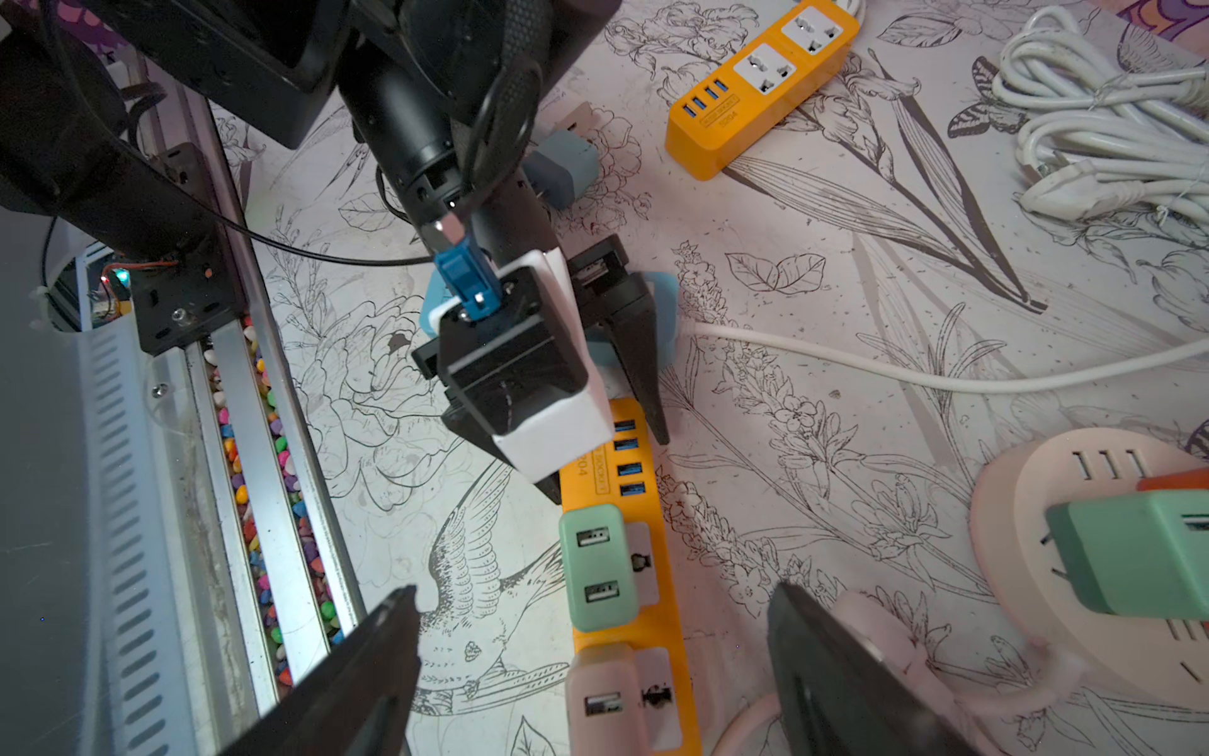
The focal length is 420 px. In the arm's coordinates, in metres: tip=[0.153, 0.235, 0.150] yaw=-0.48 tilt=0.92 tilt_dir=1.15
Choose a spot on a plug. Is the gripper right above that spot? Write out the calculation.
Plug: pixel (598, 568)
Going straight down, the gripper lands at: (611, 607)
Offset right in the picture ≈ -0.005 m
Offset up in the picture ≈ 0.012 m
Picture right, in the arm's axes = (cos(yaw), sin(yaw)) = (cos(-0.48), sin(-0.48)) = (0.887, -0.462)
Picture up, in the arm's axes = (-sin(yaw), cos(yaw)) = (0.462, 0.887)
Move = offset right · picture right + offset up · picture up = -0.005 · (0.887, -0.462) + 0.012 · (0.462, 0.887) = (0.001, 0.013) m
New position = tip + move = (0.153, 0.235) + (0.001, 0.013) = (0.154, 0.248) m
Length of the move = √(0.001² + 0.013²) = 0.013 m
Lined up (within 0.02 m)? 0.013 < 0.02, so yes
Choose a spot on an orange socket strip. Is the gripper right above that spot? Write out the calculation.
Orange socket strip: pixel (787, 64)
Going straight down, the gripper lands at: (611, 607)
Offset right in the picture ≈ 0.132 m
Offset up in the picture ≈ 0.333 m
Picture right, in the arm's axes = (cos(yaw), sin(yaw)) = (cos(-0.48), sin(-0.48)) = (0.887, -0.462)
Picture up, in the arm's axes = (-sin(yaw), cos(yaw)) = (0.462, 0.887)
Move = offset right · picture right + offset up · picture up = 0.132 · (0.887, -0.462) + 0.333 · (0.462, 0.887) = (0.271, 0.234) m
New position = tip + move = (0.153, 0.235) + (0.271, 0.234) = (0.424, 0.469) m
Length of the move = √(0.271² + 0.234²) = 0.358 m
Lined up (within 0.02 m)? 0.358 ≥ 0.02, so no
